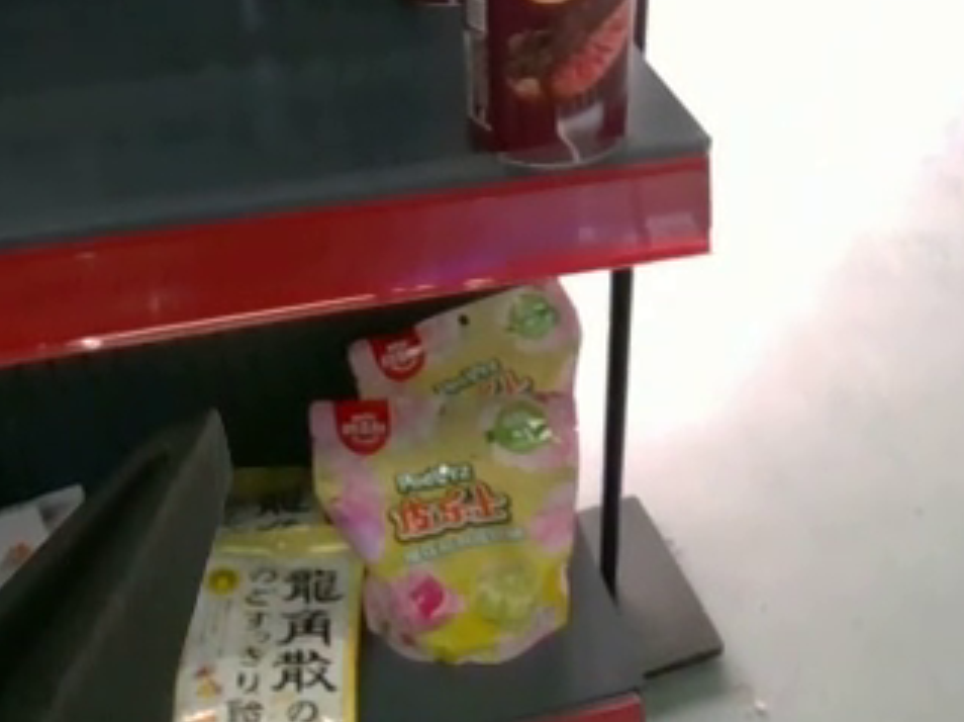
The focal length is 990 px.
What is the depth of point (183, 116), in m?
0.43
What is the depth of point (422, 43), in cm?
48.4
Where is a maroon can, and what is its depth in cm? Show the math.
Location: (519, 22)
Edges: (468, 50), (629, 50)
Size in pixels = 629 - 468 = 161 px
Actual size ≈ 6.0 cm
Depth = focal length × actual size / size in pixels = 990 × 6.0 / 161 = 36.9 cm
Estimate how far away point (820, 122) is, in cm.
239.1
